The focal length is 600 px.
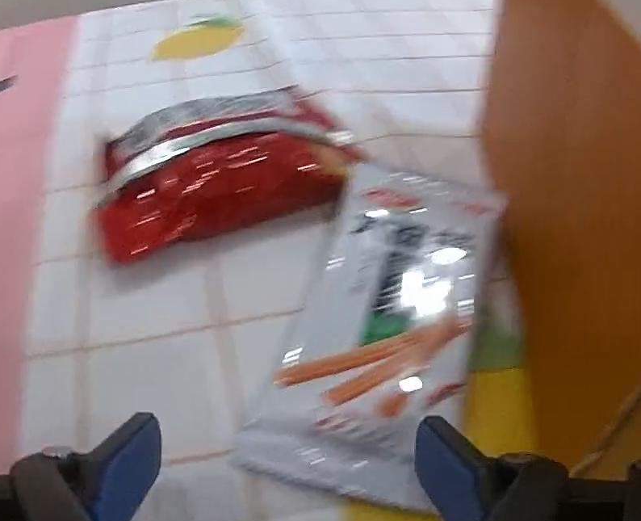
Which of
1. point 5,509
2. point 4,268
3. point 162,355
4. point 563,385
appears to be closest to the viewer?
point 5,509

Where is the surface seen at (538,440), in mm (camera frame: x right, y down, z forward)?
(65, 53, 167)

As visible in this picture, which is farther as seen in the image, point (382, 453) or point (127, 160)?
point (127, 160)

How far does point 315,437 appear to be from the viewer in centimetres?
16.8

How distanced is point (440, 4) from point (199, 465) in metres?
0.404

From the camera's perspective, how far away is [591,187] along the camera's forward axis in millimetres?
147

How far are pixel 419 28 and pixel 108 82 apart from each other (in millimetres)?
212

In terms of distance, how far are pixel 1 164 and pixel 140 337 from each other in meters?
0.142

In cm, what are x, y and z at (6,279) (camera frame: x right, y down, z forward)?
(-12.0, 0.7, 21.2)

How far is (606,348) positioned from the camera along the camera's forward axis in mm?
130

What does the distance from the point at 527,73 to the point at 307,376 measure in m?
0.133

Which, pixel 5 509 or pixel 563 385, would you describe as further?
pixel 563 385

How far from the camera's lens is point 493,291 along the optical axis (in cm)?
21.5

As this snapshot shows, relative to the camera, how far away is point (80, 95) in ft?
1.042

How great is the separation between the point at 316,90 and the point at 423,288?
159 mm

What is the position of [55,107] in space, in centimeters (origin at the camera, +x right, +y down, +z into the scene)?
(-14.7, -8.6, 30.9)

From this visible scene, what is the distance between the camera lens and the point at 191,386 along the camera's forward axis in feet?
0.597

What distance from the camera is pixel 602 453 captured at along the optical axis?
122mm

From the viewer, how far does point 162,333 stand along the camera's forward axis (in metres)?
0.197

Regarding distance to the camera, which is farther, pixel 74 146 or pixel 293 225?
pixel 74 146

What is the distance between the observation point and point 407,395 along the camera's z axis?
0.171 meters

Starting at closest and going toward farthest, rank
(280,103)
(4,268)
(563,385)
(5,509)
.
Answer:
(5,509) → (563,385) → (4,268) → (280,103)

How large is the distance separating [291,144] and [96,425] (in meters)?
0.131
